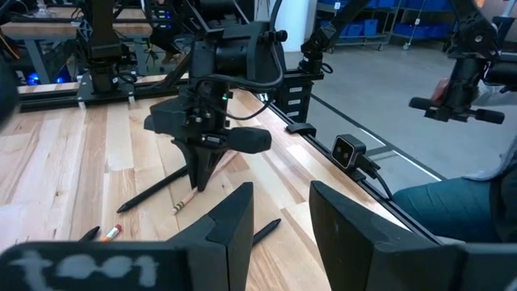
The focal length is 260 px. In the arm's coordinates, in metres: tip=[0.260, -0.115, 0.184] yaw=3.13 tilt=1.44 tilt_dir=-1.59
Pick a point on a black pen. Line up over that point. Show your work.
Black pen: at (270, 227)
Going straight down, the gripper lands: below the picture
Error right in the picture ≈ 0.011 m
Error up in the picture ≈ 0.160 m
Picture right, in the arm's axes = (cos(yaw), sin(yaw)) = (cos(3.13), sin(3.13)) = (-1.000, 0.012)
Picture up, in the arm's axes = (-sin(yaw), cos(yaw)) = (-0.012, -1.000)
Move = error right × picture right + error up × picture up = 0.011 × (-1.000, 0.012) + 0.160 × (-0.012, -1.000) = (-0.013, -0.160) m
Target = tip + move = (0.260, -0.115) + (-0.013, -0.160) = (0.247, -0.275) m
Distance to move = √((-0.013)² + (-0.160)²) = 0.161 m
Lined up already (within 0.02 m)? 0.161 ≥ 0.02, so no
